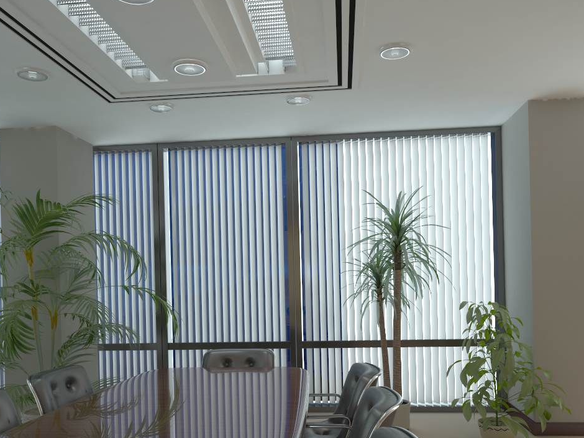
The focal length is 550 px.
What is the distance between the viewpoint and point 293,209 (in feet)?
19.9

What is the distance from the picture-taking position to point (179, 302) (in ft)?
20.5

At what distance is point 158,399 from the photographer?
3265 millimetres

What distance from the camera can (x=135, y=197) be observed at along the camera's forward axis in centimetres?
642

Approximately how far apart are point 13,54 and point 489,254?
4756 millimetres

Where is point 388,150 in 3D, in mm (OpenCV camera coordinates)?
(1072, -749, 6204)

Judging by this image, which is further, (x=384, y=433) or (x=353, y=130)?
(x=353, y=130)

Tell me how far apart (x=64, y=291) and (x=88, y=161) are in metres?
1.97

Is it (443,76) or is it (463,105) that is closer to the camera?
(443,76)

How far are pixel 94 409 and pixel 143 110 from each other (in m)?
2.94

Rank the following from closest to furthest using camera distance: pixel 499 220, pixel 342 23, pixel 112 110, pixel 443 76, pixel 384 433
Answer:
pixel 384 433 → pixel 342 23 → pixel 443 76 → pixel 112 110 → pixel 499 220

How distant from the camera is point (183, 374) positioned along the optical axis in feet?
13.6

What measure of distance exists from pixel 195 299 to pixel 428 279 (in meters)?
2.62

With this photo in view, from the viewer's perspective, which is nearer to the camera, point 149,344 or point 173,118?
point 173,118

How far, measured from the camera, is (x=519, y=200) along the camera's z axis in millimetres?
5324

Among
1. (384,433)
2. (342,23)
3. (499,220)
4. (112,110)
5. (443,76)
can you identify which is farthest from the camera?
(499,220)

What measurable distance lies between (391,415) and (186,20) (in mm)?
2295

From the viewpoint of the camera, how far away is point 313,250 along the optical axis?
20.1ft

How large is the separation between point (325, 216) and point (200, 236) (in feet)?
4.72

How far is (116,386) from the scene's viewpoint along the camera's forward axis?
12.2 ft

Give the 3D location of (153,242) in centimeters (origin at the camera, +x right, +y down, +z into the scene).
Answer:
(-160, 27, 630)

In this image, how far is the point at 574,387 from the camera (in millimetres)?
4811

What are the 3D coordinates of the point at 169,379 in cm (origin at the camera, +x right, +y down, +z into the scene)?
(-90, 118, 393)
